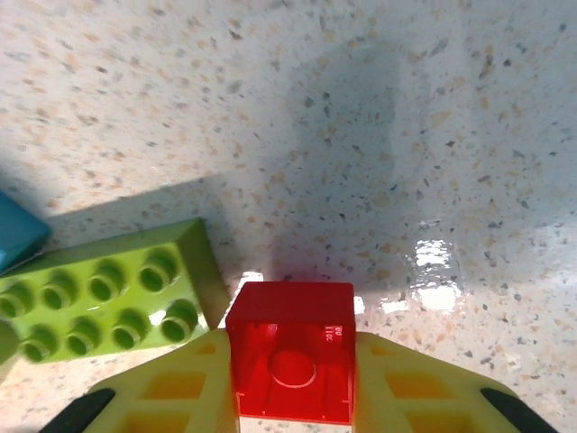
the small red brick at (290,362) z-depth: 8.8 cm.
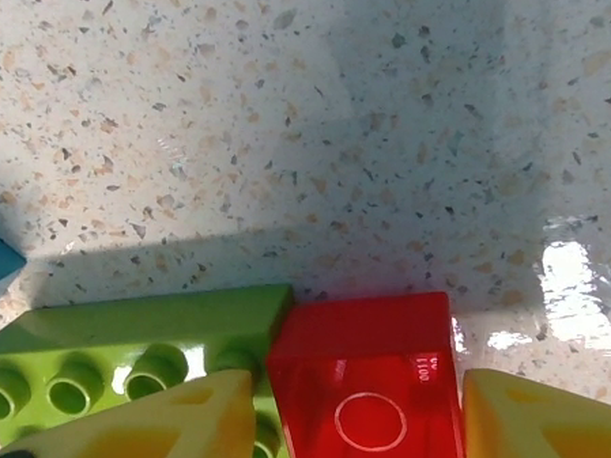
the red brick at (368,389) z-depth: 9.4 cm.
